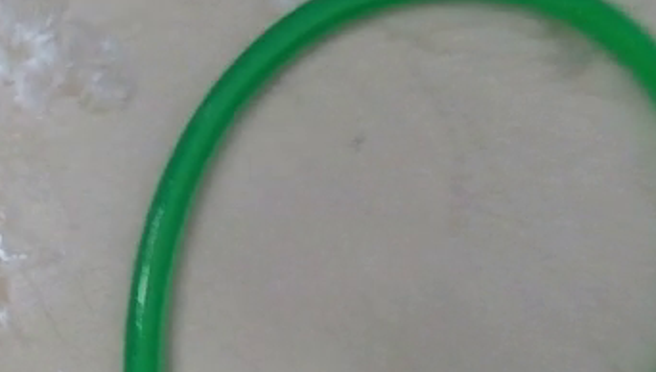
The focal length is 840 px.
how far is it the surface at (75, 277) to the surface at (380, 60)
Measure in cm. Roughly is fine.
13 centimetres.
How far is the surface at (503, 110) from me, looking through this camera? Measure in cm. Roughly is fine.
30 centimetres.
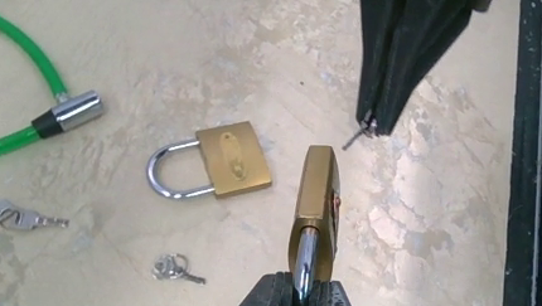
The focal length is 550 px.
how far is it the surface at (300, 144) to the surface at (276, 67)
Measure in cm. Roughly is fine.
9 centimetres.
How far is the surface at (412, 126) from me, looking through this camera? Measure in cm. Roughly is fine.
54 centimetres.
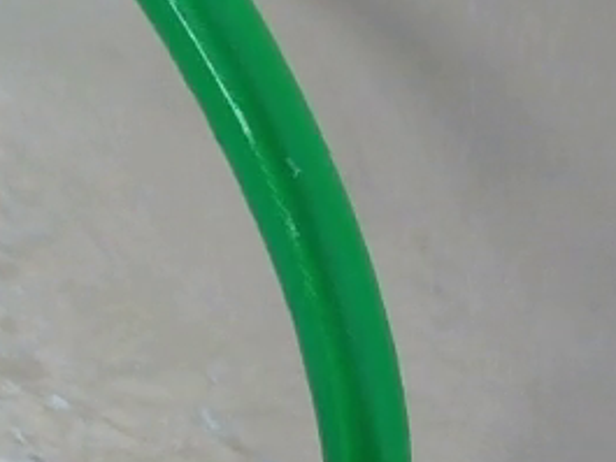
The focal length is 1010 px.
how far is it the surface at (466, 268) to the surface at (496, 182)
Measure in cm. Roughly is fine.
2 centimetres.
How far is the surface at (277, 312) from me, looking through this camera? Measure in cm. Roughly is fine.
26 centimetres.
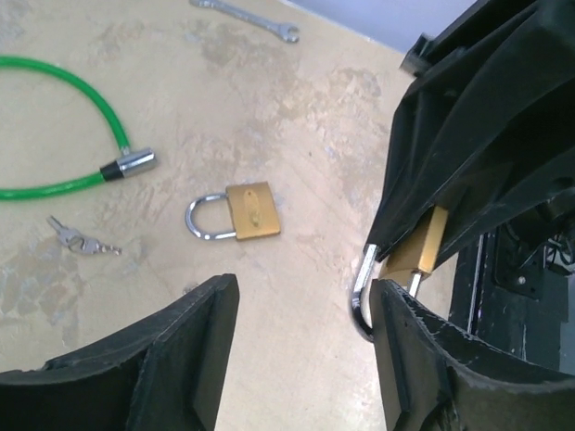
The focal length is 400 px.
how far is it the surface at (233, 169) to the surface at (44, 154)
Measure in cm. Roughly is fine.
21 centimetres.
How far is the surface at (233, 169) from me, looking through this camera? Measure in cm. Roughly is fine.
50 centimetres.
